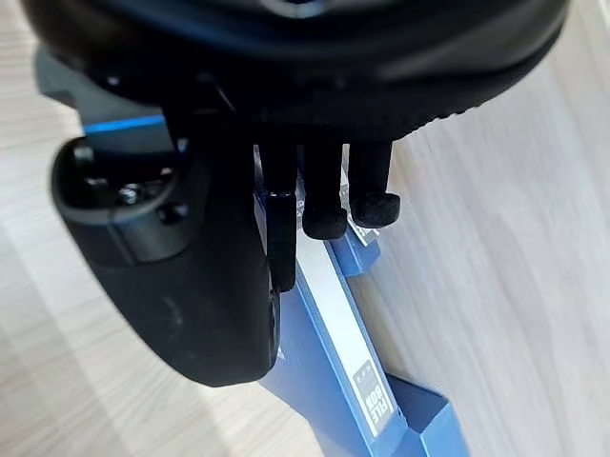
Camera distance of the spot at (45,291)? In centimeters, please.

28.4 centimeters

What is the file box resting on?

It is resting on a pale surface with a wood-like grain.

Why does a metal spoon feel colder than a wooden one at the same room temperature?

Metal conducts heat away from your hand faster than wood does.

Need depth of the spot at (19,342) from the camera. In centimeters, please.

26.8 centimeters

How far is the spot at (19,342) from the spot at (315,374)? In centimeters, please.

28.9 centimeters

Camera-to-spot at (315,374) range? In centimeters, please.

18.8 centimeters

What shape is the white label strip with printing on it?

It is a long, narrow rectangle.

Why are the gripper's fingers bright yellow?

They aren't yellow; they're black.

